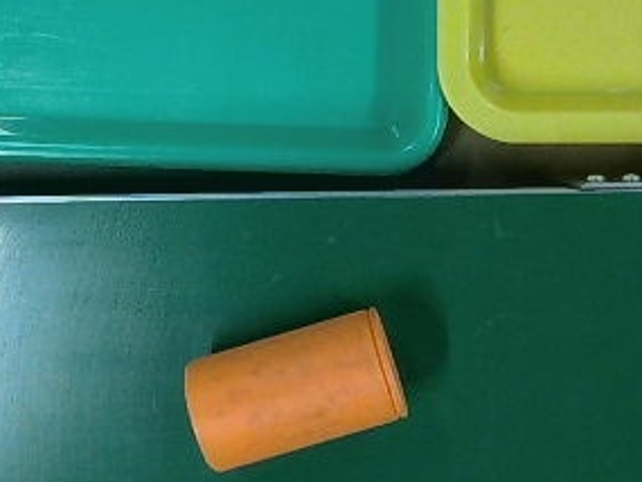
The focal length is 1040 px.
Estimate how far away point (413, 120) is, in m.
0.486
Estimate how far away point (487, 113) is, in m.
0.473
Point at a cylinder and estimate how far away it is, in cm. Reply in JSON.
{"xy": [311, 386], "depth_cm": 42.0}
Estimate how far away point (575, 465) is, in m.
0.441
